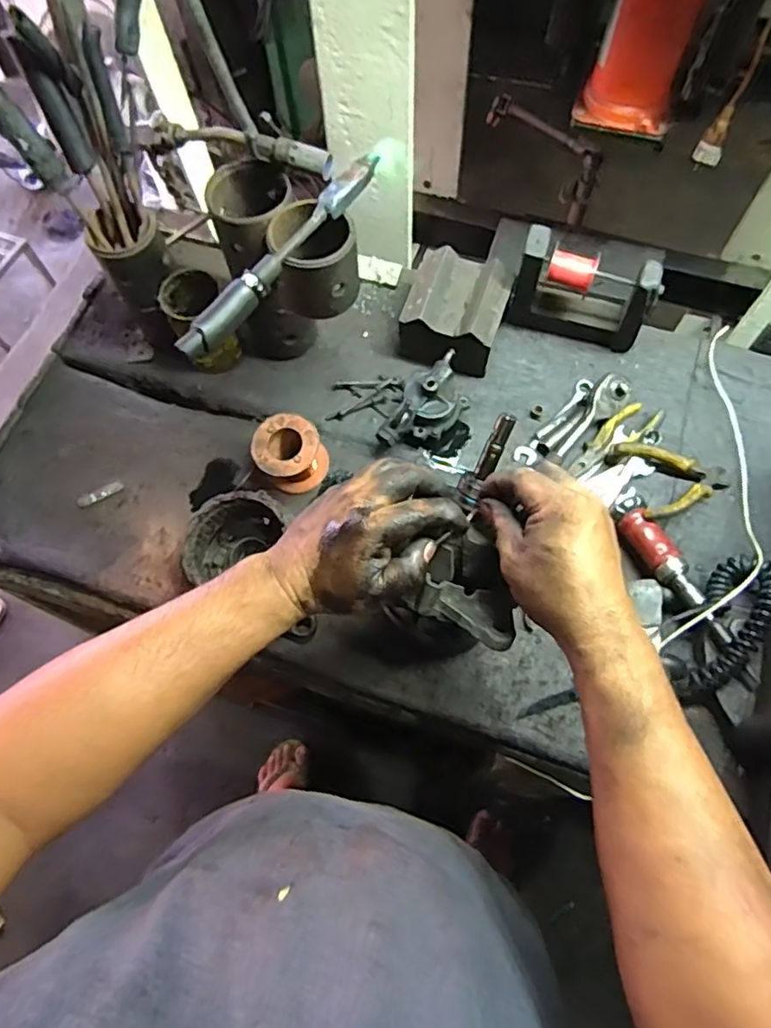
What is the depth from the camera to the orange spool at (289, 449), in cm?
73.6
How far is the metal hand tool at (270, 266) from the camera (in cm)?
58.0
